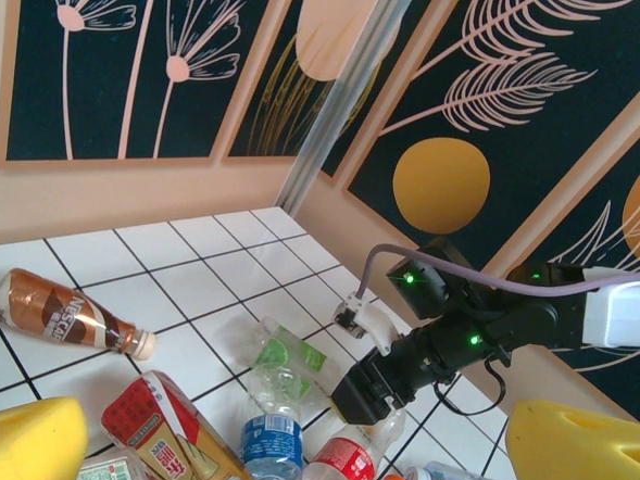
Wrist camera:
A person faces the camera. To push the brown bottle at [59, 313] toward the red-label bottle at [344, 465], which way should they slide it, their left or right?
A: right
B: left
B
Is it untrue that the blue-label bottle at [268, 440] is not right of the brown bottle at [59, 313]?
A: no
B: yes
B
